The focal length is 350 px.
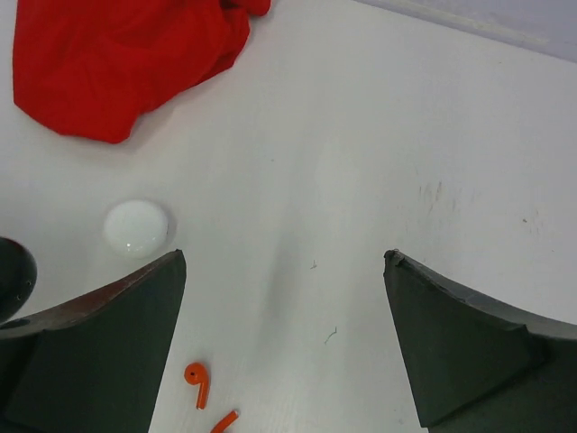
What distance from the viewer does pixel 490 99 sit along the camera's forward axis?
0.410 metres

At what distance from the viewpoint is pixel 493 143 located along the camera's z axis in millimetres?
387

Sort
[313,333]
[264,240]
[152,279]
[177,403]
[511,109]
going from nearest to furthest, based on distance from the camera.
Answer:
[152,279] < [177,403] < [313,333] < [264,240] < [511,109]

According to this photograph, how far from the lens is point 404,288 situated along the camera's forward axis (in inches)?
4.90

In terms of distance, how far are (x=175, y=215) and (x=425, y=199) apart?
0.239 meters

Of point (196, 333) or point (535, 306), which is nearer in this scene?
point (196, 333)

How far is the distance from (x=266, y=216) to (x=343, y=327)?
11.6 centimetres

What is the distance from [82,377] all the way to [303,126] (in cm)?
31.4

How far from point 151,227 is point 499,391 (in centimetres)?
25.8

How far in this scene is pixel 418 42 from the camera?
0.423 metres

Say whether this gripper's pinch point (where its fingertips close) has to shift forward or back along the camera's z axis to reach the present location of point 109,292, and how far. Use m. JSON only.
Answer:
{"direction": "back", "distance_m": 0.053}

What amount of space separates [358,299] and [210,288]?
0.126 m

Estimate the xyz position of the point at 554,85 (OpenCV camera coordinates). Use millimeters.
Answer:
(333, -166, 435)

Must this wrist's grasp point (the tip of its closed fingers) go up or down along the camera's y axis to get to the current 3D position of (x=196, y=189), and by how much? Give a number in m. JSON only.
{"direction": "up", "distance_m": 0.042}

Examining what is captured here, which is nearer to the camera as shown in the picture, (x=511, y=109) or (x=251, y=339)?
(x=251, y=339)

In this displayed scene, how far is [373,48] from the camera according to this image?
0.408m

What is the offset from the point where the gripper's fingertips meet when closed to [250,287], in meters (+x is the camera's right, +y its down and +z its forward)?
(-0.030, 0.041, 0.143)

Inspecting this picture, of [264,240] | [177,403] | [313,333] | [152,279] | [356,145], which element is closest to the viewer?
[152,279]

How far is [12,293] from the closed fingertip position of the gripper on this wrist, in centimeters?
12.2

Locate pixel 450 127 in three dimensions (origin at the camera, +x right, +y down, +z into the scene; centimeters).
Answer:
(17.8, -9.9, 38.5)

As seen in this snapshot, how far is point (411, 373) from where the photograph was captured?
11.7cm

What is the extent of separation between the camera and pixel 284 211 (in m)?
0.321

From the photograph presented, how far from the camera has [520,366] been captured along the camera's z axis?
6.3cm

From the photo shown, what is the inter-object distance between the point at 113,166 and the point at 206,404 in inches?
8.39

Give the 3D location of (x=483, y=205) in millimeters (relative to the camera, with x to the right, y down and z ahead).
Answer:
(199, -13, 357)

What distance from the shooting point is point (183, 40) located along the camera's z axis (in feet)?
1.012
